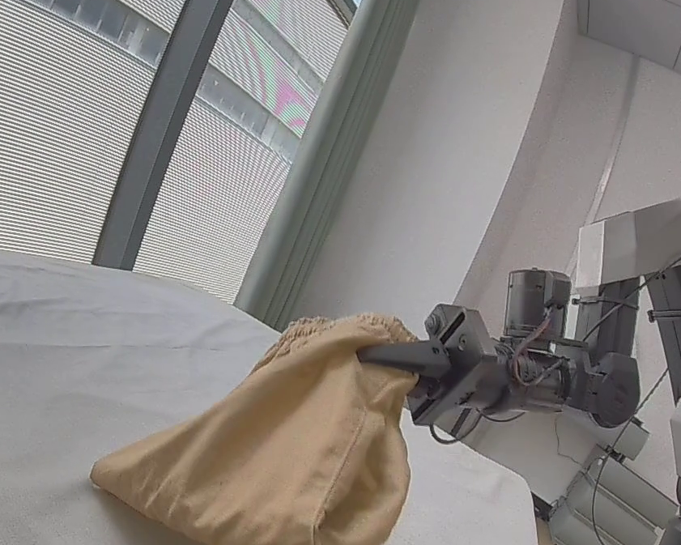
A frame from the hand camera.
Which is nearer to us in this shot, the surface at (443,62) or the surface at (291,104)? surface at (291,104)
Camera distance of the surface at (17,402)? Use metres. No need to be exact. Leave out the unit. 0.3
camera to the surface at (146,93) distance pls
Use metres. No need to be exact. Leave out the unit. 1.4
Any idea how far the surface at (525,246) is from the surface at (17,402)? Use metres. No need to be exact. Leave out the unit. 2.8
